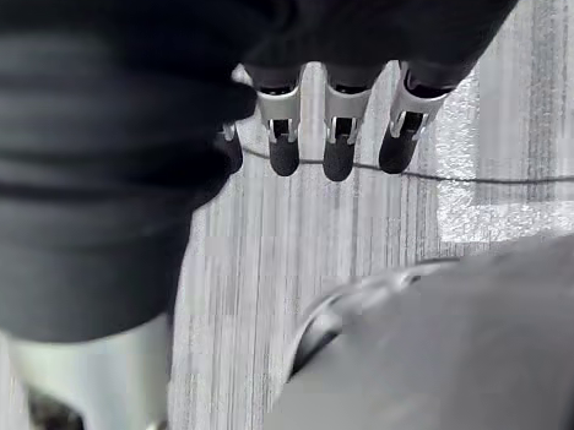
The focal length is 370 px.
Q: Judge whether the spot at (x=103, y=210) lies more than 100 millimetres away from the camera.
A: no
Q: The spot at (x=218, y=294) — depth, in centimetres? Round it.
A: 68 centimetres
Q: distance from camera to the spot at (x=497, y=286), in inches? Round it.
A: 6 inches
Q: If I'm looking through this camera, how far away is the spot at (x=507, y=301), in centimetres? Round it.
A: 15 centimetres
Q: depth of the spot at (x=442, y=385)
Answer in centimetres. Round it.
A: 13 centimetres
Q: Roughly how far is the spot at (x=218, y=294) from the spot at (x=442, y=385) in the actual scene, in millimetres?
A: 579 millimetres
